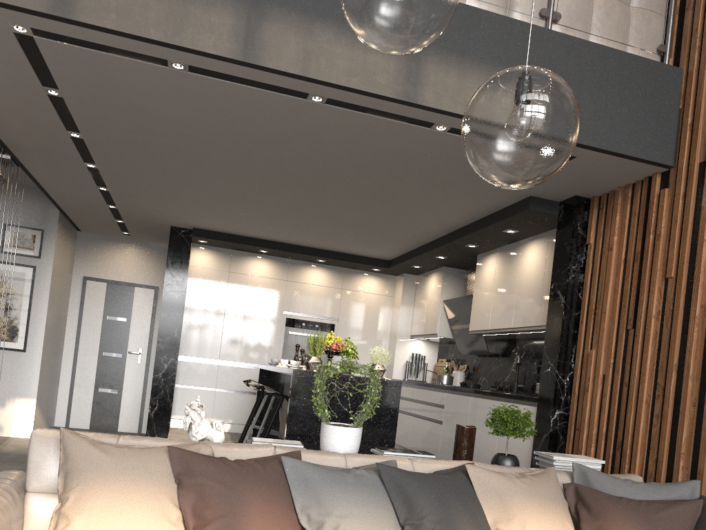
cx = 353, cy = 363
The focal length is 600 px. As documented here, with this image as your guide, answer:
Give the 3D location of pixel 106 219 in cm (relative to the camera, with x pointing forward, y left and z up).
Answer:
(719, 294, 171)

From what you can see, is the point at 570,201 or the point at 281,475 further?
the point at 570,201

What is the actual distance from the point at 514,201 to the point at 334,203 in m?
1.58

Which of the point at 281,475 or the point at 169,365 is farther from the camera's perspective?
the point at 169,365

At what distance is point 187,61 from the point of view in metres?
3.05

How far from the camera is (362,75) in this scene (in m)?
3.15

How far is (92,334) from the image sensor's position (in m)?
8.19

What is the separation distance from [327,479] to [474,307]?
4.19m

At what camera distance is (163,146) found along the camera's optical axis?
172 inches

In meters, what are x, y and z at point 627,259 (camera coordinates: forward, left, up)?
(3.98, -1.81, 0.68)

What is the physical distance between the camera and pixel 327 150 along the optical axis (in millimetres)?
4076

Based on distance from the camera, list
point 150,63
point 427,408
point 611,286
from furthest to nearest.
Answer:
point 427,408 > point 611,286 > point 150,63

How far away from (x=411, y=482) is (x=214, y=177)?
11.5 feet

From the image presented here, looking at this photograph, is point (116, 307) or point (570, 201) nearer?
point (570, 201)

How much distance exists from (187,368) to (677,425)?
222 inches

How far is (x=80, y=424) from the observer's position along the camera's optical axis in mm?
8167

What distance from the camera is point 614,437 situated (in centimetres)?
393

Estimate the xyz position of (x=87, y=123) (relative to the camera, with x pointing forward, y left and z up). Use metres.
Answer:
(4.09, 1.80, 1.62)

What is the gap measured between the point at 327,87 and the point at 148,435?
508 centimetres

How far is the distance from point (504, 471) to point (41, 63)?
3.27m

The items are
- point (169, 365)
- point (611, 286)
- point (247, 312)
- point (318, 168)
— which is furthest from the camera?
point (247, 312)

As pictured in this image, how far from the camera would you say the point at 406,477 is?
2.51m

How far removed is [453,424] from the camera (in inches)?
236
